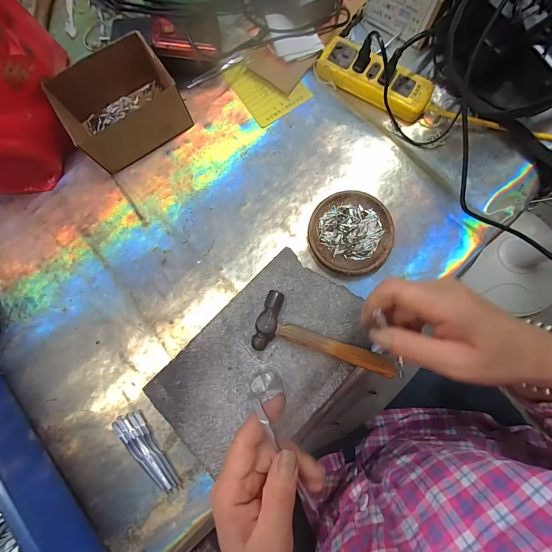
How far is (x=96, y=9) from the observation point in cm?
46.0

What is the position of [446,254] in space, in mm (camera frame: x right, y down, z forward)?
(237, -30, 373)

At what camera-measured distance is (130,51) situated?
1.257ft

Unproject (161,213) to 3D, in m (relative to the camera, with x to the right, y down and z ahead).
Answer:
(-0.169, -0.093, 0.397)

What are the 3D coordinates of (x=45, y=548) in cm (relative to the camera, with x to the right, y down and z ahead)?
(-23.0, 27.2, 26.9)

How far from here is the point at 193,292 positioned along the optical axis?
0.375 meters

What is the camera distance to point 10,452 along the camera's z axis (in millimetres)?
320

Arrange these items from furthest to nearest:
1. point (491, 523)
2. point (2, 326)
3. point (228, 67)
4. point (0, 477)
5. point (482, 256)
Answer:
point (482, 256)
point (228, 67)
point (2, 326)
point (0, 477)
point (491, 523)

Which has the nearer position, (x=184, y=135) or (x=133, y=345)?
(x=133, y=345)

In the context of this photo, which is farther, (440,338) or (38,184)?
(38,184)

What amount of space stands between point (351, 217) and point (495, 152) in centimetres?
24.9

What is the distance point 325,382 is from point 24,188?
1.670ft

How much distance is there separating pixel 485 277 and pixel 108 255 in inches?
40.40

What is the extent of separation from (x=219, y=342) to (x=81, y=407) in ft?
0.714

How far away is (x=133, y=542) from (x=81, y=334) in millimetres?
261

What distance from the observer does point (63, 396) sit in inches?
13.96

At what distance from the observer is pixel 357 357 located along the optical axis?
0.288m

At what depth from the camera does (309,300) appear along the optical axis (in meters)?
0.312

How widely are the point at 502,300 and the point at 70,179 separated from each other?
3.803 ft

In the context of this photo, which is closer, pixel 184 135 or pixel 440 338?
pixel 440 338

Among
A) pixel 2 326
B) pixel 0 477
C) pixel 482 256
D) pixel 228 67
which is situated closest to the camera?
pixel 0 477

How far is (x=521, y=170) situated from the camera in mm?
401

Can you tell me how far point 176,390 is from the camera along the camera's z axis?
0.975ft
